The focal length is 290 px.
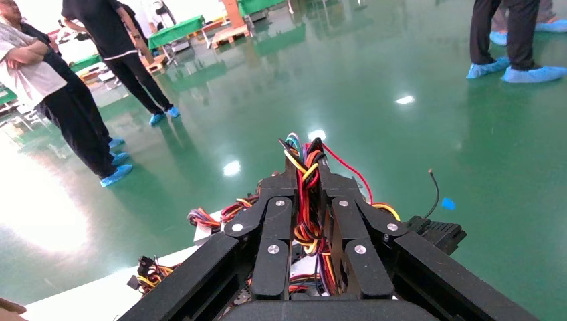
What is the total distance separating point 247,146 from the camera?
2659 millimetres

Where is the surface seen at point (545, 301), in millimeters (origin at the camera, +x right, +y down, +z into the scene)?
(939, 500, 1045)

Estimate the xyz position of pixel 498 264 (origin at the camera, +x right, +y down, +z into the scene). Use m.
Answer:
(0.875, 0.416, 1.187)

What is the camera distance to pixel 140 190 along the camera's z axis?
102.81 inches

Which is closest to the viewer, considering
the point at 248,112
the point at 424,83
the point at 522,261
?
the point at 522,261

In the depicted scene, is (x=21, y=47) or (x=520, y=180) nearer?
(x=520, y=180)

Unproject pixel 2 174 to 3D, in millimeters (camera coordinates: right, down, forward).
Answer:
(-3972, 161, 4055)

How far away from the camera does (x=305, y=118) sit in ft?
9.002

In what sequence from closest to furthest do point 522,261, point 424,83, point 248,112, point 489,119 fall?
point 522,261
point 489,119
point 424,83
point 248,112

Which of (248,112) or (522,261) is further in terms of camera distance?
(248,112)

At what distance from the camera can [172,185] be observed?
2518 mm

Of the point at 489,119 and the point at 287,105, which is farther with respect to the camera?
the point at 287,105

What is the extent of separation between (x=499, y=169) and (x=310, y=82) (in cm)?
221.5

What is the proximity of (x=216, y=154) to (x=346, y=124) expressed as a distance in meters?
1.218

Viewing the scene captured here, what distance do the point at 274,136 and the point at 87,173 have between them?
7.389 feet

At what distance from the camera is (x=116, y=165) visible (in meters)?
3.124

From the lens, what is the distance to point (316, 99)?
117.24 inches

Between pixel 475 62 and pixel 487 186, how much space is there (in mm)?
1299

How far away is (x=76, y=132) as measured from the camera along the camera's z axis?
2568 mm

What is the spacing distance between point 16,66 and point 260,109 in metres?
2.044

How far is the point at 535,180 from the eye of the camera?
1.444 m

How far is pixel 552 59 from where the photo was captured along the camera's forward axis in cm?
219.4

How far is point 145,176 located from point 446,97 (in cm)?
274.4
